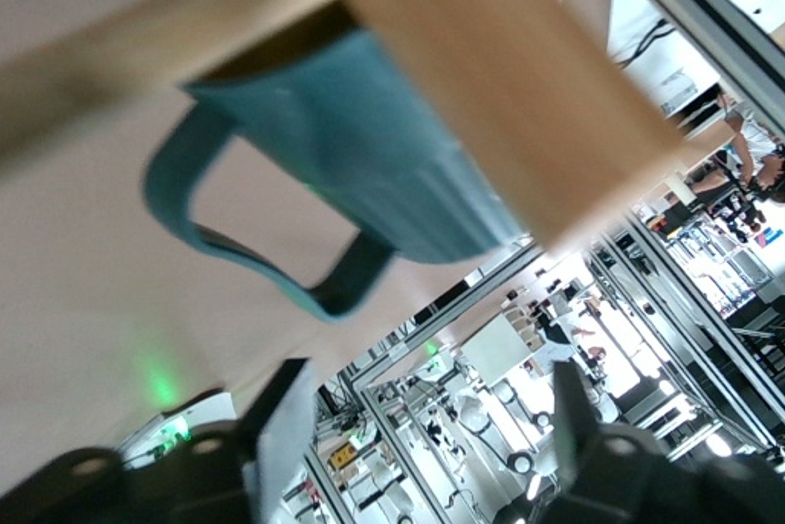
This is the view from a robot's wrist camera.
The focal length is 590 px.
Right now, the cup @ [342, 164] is 3.2 inches from the gripper tips.
